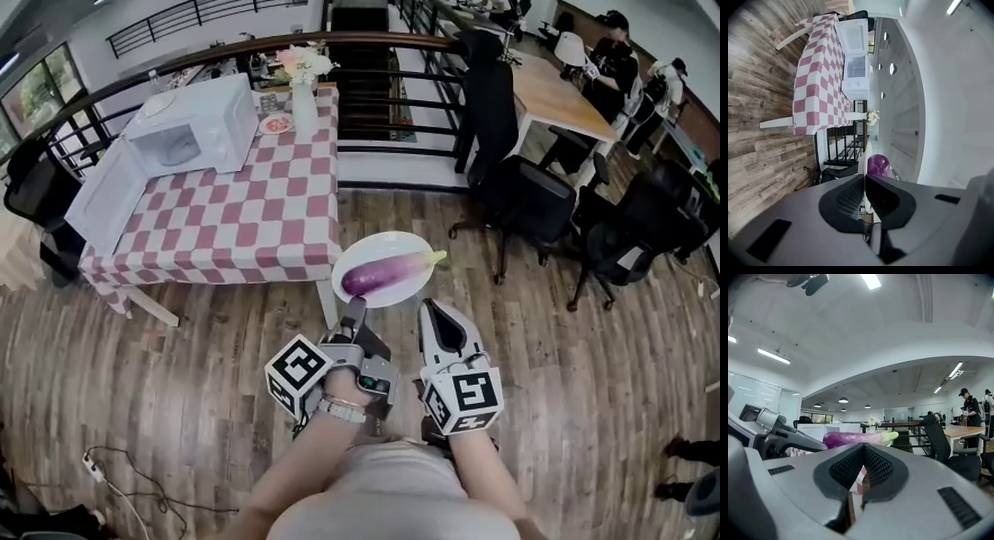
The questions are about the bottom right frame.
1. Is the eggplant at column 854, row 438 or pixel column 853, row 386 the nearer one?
the eggplant at column 854, row 438
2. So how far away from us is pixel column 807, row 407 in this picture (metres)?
4.941m
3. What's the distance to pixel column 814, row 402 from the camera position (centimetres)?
526.6cm
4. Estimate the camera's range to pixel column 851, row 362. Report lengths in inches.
76.4in
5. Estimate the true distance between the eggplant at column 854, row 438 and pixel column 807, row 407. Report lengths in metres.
6.042m
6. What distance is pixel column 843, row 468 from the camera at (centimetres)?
6.7cm
